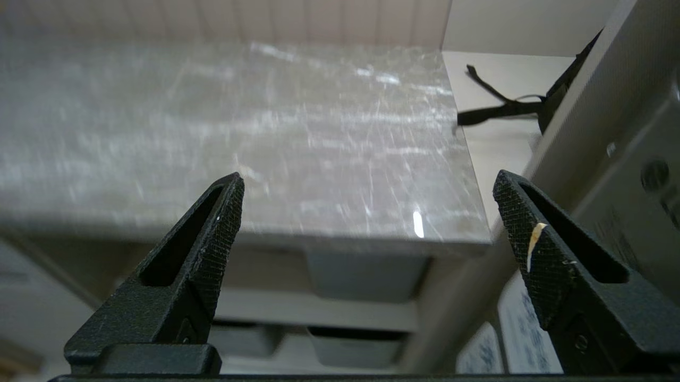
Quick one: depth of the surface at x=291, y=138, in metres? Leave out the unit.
0.546
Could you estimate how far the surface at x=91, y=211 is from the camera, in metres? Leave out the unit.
0.440
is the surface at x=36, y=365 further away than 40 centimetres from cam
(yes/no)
yes
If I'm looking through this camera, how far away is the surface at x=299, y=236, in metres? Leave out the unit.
0.424
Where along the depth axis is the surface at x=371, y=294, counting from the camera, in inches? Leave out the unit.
29.7
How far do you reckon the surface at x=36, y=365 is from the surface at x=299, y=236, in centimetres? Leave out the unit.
124.0
